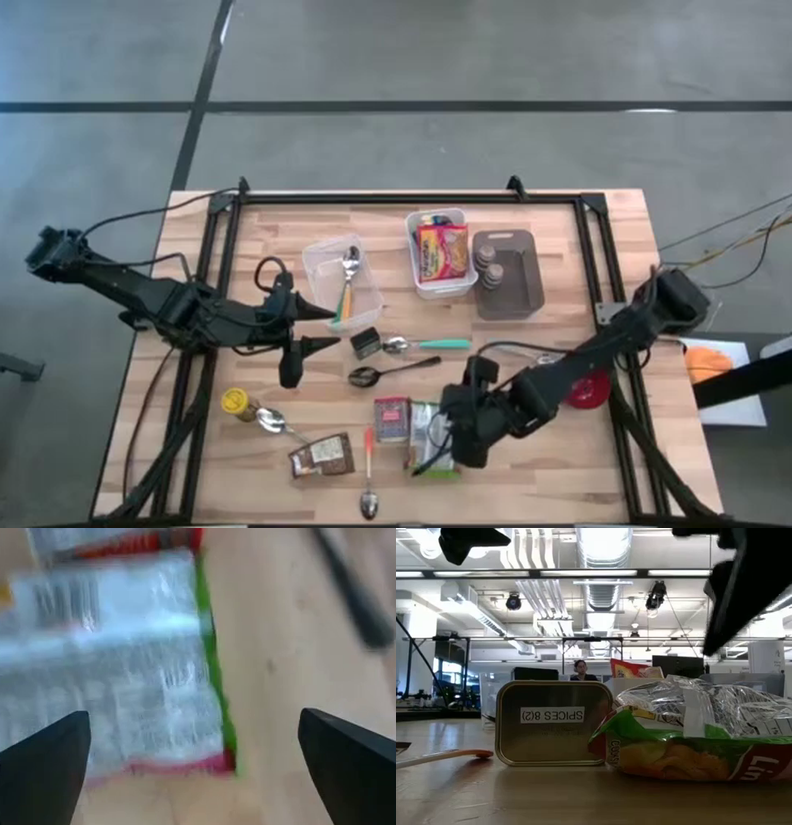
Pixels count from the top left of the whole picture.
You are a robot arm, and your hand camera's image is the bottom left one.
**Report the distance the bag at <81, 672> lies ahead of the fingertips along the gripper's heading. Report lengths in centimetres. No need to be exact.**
about 4 centimeters

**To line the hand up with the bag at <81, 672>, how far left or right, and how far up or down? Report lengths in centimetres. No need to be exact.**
5 centimeters left, 1 centimeter up

